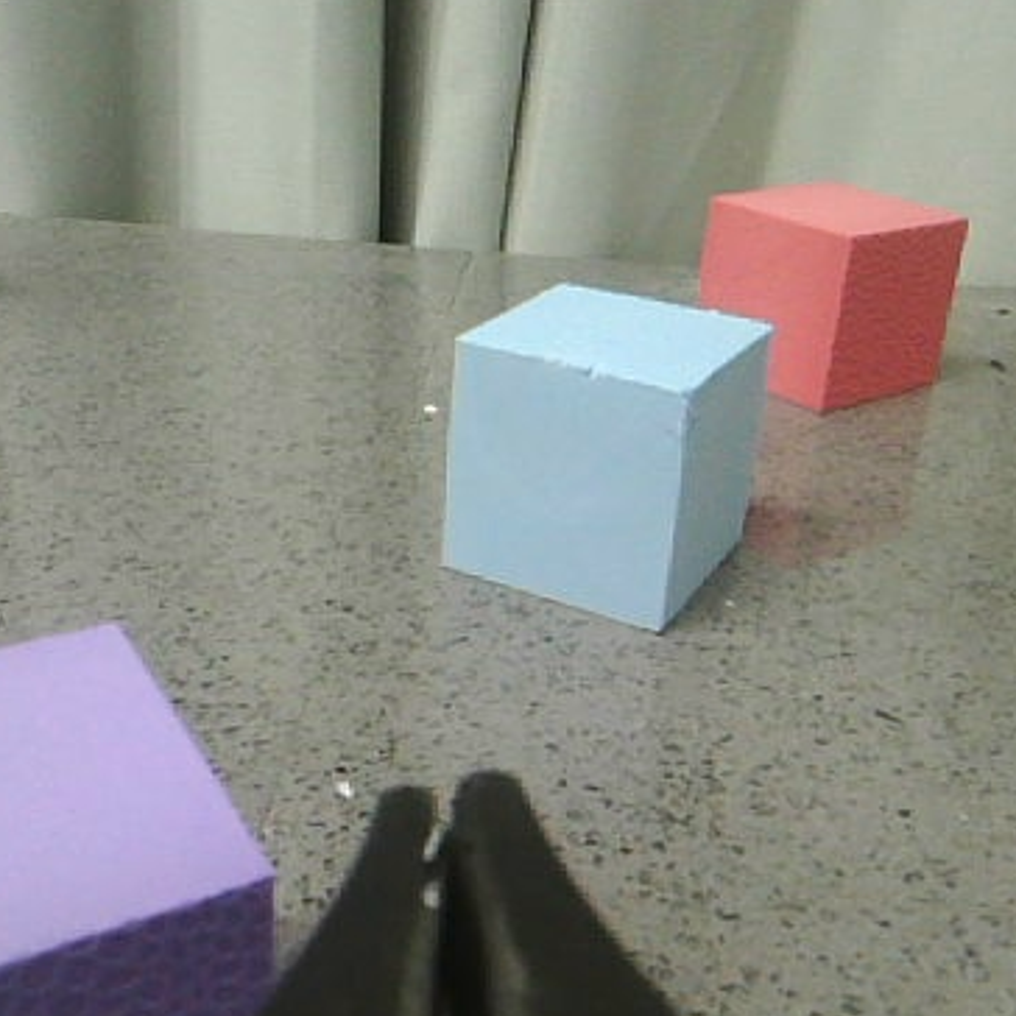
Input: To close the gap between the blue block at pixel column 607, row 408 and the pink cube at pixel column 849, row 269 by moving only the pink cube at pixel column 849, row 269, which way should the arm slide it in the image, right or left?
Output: left
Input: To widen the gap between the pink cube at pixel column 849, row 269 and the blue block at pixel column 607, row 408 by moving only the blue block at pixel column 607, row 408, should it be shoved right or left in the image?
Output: left
